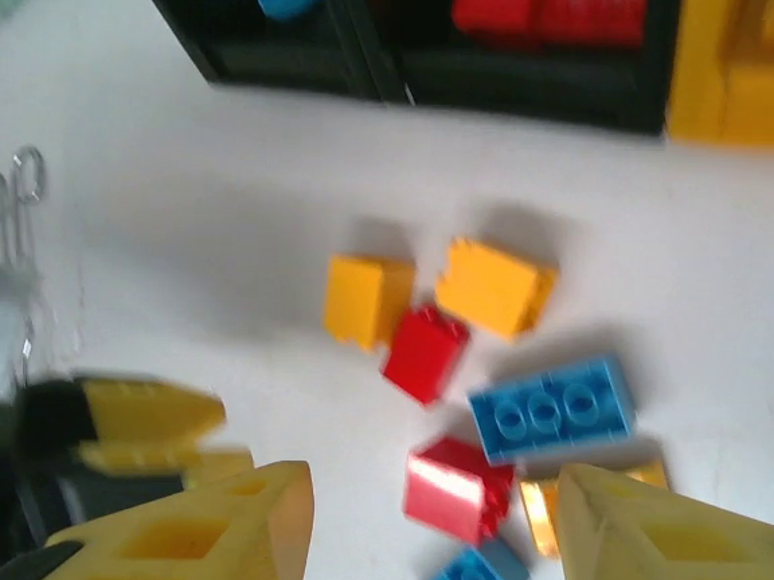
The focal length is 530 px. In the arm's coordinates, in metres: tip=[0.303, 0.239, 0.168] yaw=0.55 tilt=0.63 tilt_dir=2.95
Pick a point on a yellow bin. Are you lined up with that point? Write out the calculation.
Yellow bin: at (711, 70)
Spot straight below the gripper: (594, 367)
Offset right in the picture ≈ 0.039 m
Offset up in the picture ≈ 0.099 m
Picture right, in the arm's axes = (cos(yaw), sin(yaw)) = (cos(0.55), sin(0.55)) = (0.853, 0.523)
Picture up, in the arm's axes = (-sin(yaw), cos(yaw)) = (-0.523, 0.853)
Move = offset right × picture right + offset up × picture up = 0.039 × (0.853, 0.523) + 0.099 × (-0.523, 0.853) = (-0.019, 0.105) m
Target = tip + move = (0.303, 0.239) + (-0.019, 0.105) = (0.284, 0.344) m
Length of the move = √((-0.019)² + 0.105²) = 0.107 m
Lined up (within 0.02 m)? 0.107 ≥ 0.02, so no
